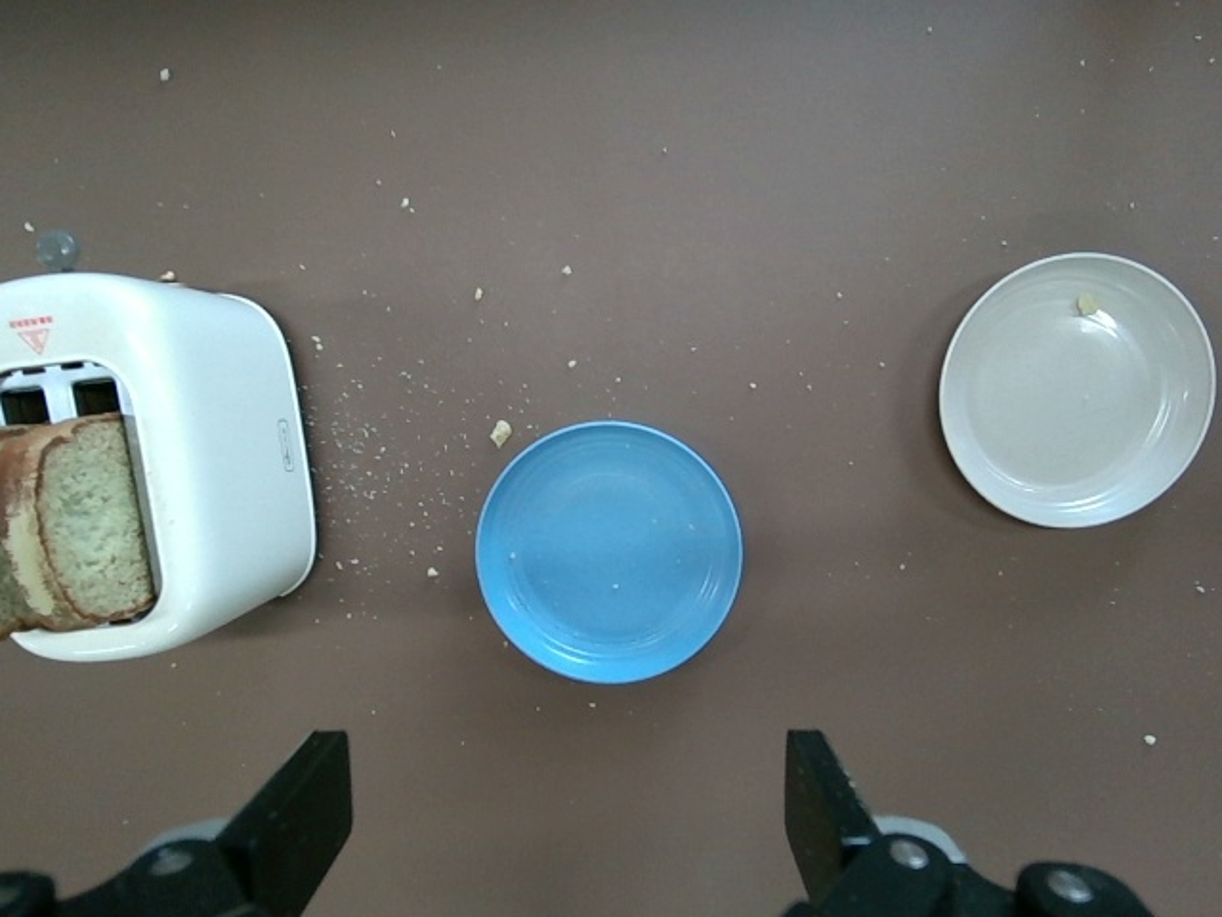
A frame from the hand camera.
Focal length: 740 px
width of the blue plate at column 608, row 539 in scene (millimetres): 197
